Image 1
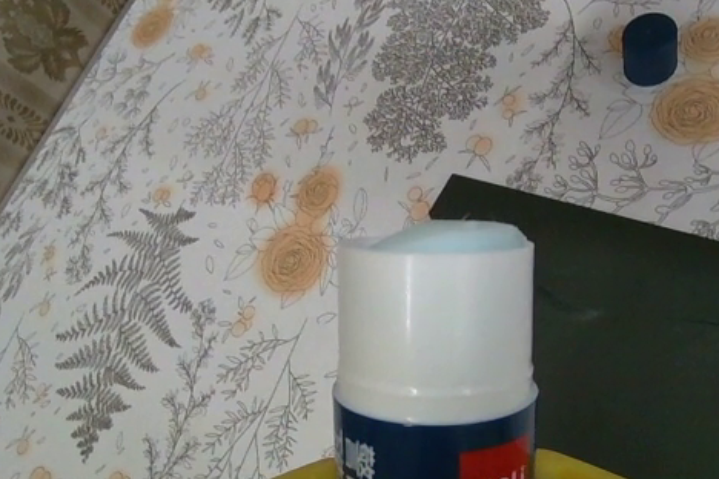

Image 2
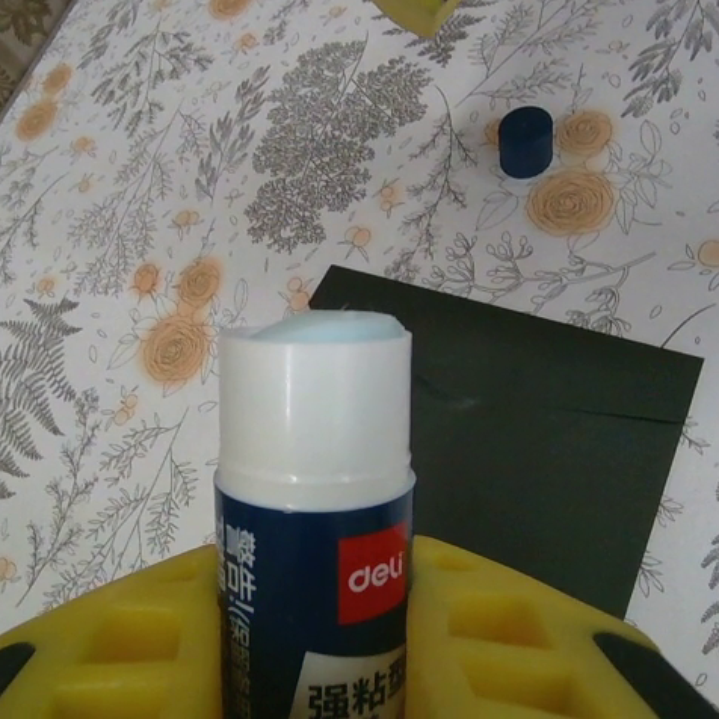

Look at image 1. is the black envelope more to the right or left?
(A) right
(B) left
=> A
